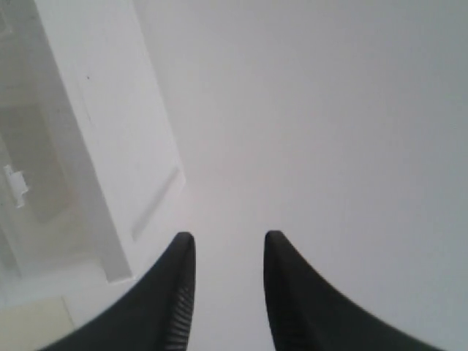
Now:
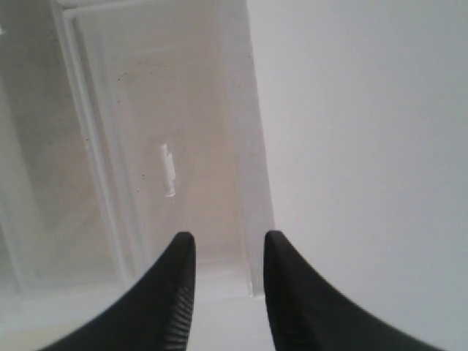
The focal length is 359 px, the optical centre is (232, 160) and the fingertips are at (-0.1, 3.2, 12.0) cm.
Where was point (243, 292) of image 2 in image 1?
[101, 279]
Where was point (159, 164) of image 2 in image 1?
[5, 182]
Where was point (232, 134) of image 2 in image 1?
[59, 150]
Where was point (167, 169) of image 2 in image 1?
[13, 185]
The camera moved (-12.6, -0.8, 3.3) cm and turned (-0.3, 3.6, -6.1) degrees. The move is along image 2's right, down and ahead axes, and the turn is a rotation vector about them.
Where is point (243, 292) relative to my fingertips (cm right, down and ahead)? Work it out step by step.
Same point in image 1: (101, 279)
Lens distortion: small
Without the rotation = (101, 279) rotated by (0.3, -3.6, 6.1) degrees = (63, 264)
Disparity in x = 63 - 243 = -180 px
Pixels from centre = 63 - 232 = -169 px
Depth = (focal length * move right - pixels from centre * move ahead) / disparity = (359 * (-12.6) - (-169) * 3.3) / (-180) = (-4523.4 - (-557.7)) / (-180) = -3965.7 / (-180) = 22.0 cm
Right of the camera = (x - centre x) * depth / focal length = (243 - 232) * 22.0 / 359 = 0.7 cm
Down from the camera = (y - centre y) * depth / focal length = (292 - 160) * 22.0 / 359 = 8.1 cm
Offset = (right, down, depth) - fingertips = (0.7, 8.1, 22.0) - (-0.1, 3.2, 12.0) = (0.8, 4.9, 10.0) cm
If I closed now, would that point be between the fingertips? no
